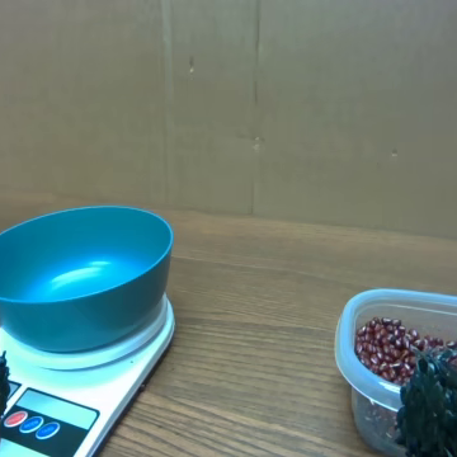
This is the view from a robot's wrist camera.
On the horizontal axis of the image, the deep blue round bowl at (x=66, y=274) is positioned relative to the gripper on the left.
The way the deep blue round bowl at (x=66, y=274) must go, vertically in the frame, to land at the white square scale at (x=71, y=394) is down.
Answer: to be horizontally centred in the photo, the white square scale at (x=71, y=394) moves right.
